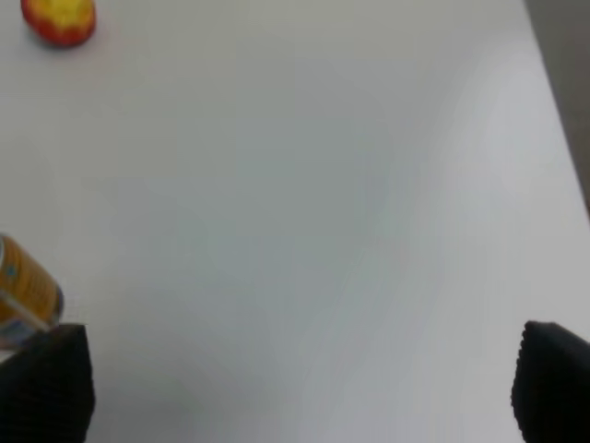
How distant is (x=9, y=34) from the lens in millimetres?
596

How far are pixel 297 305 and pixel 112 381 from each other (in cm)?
14.0

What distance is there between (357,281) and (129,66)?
0.326 metres

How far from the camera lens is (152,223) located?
0.464 metres

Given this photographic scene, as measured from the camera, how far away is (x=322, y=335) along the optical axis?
0.410 metres

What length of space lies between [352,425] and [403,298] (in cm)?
10.3

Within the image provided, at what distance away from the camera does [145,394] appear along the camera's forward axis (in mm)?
388

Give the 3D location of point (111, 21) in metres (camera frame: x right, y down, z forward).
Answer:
(-0.201, -0.217, 0.614)

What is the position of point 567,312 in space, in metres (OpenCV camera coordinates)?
(0.201, 0.067, 0.421)

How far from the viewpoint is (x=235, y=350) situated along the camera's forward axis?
0.404 m

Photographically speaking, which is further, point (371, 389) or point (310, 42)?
point (310, 42)

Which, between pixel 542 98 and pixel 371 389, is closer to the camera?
pixel 371 389

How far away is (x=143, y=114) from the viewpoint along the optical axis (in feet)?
1.746

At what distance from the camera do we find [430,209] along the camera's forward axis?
47.5 cm

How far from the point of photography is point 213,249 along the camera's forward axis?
0.450 meters

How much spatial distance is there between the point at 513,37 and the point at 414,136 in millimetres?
182

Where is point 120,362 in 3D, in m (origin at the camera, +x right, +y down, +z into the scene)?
(-0.125, 0.099, 0.401)

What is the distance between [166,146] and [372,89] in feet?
0.680

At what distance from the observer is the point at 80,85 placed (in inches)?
21.92

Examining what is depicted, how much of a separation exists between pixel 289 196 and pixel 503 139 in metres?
0.207

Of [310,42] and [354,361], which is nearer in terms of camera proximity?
[354,361]
